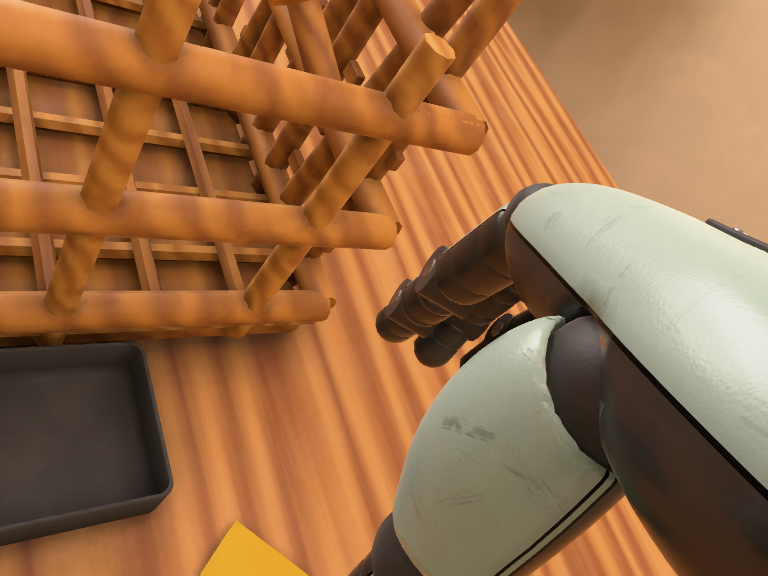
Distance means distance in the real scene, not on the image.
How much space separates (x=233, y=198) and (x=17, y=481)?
28.0cm

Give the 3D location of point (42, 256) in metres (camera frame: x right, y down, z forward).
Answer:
(-0.227, -0.021, 0.423)

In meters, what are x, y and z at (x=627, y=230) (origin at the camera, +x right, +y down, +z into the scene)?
(0.037, -0.009, 0.096)

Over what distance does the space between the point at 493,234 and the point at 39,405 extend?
372 millimetres

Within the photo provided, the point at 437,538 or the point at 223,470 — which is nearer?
the point at 437,538

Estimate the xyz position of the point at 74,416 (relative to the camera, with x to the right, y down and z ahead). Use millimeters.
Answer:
(-203, 84, 418)

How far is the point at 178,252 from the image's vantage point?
1.624 feet

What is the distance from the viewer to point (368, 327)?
617mm

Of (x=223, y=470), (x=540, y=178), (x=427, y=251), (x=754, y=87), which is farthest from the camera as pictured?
(x=754, y=87)

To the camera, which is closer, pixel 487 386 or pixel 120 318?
pixel 487 386

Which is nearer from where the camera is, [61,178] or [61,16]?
[61,16]

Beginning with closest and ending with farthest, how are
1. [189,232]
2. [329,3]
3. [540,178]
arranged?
[189,232]
[329,3]
[540,178]

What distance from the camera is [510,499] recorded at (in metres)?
0.089

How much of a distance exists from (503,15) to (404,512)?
346 millimetres

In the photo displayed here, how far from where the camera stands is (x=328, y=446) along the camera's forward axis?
1.689 feet

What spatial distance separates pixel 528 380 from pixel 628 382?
15mm

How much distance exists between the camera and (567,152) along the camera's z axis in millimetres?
1142

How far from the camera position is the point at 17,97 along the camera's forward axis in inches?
19.15

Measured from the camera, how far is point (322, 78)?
0.319m

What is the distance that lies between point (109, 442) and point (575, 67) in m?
2.888

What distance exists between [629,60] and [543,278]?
9.579 ft

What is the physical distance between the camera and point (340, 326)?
1.960 ft

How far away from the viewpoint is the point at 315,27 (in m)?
0.408
